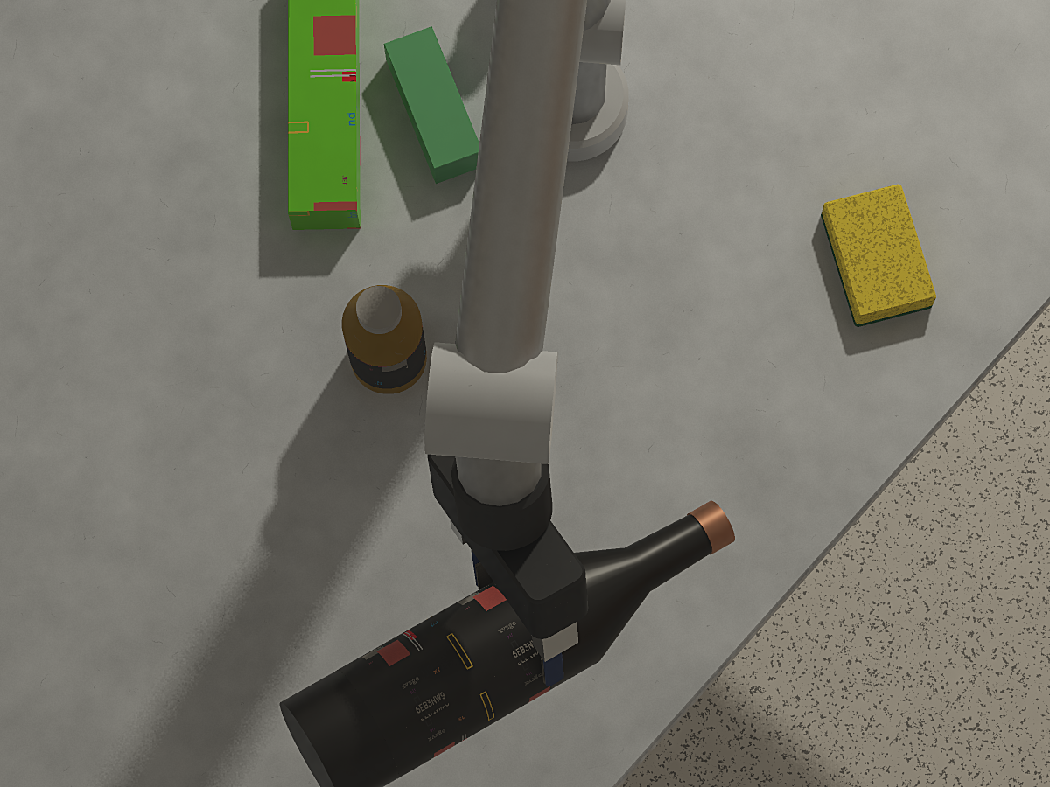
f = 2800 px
distance from camera to the block at [433, 104] - 2.00 metres.
straight-line distance the block at [433, 104] to the sponge at [878, 255] - 0.33 metres.
the bottle at [384, 338] distance from viewpoint - 1.88 metres.
